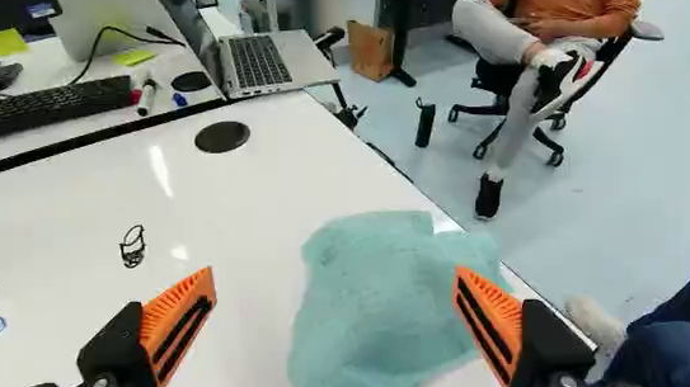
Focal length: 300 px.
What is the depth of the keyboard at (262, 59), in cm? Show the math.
Real size ≈ 9.6 cm
Edges: (235, 65), (279, 57)
Apparent size = √((279 - 235)² + (65 - 57)²) = 45 px
Distance = focal length · real size / apparent size = 300 · 9.6 / 45 = 64.0 cm
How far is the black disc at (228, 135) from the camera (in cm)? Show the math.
Real size ≈ 8.9 cm
Edges: (195, 142), (249, 131)
Apparent size = √((249 - 195)² + (142 - 131)²) = 55 px
Distance = focal length · real size / apparent size = 300 · 8.9 / 55 = 48.5 cm
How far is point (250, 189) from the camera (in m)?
0.42
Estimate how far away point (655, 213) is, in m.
1.39
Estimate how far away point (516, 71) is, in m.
1.34
